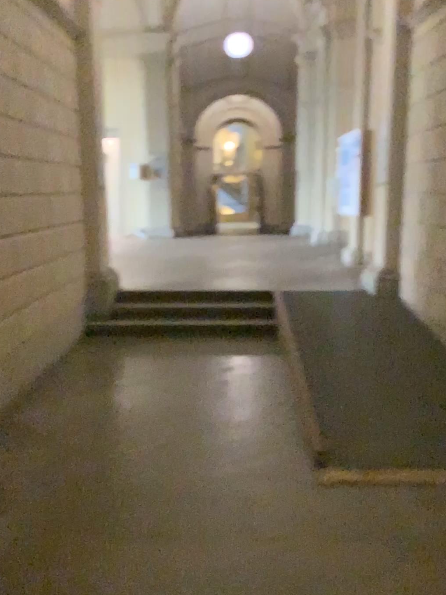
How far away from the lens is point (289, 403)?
4.84m

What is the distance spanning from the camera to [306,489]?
3499 millimetres

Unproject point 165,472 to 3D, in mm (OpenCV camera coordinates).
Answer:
(-315, 955, 3712)

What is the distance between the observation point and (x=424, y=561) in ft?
9.16

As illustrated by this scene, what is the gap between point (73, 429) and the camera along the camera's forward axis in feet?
14.4

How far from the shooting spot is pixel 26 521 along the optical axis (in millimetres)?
3141

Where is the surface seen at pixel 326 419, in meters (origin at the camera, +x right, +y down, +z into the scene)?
(0.66, 0.78, 4.38)

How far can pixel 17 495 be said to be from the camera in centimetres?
342

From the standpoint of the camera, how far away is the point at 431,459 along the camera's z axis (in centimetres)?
381

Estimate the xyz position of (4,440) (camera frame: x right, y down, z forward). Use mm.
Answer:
(-1354, 880, 4206)

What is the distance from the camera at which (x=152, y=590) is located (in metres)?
2.59

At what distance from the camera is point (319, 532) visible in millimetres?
3057
